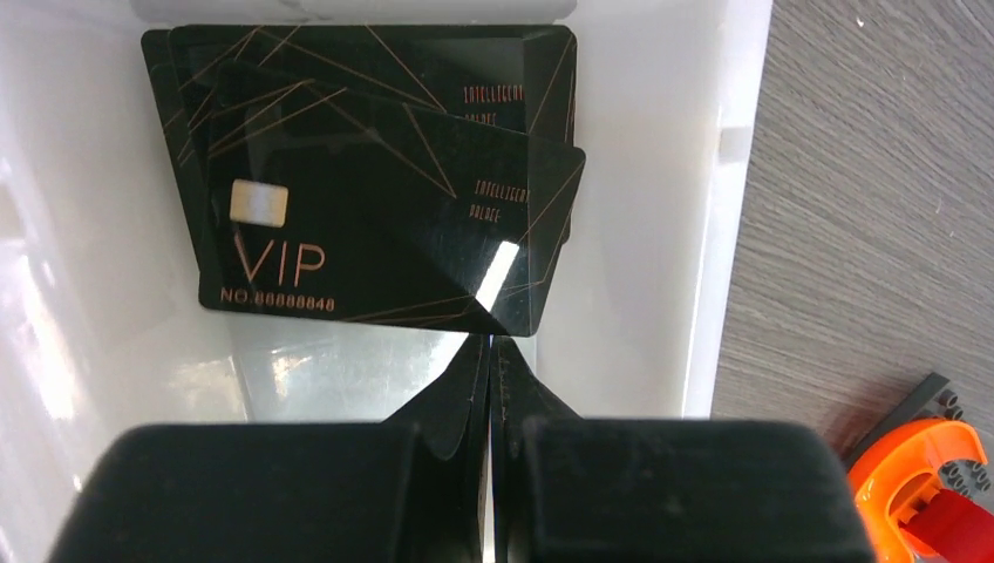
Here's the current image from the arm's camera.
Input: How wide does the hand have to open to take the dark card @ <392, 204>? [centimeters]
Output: 5.2 cm
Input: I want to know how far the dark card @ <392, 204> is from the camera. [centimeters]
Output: 11.8 cm from the camera.
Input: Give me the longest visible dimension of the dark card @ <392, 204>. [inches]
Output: It measures roughly 3.3 in.
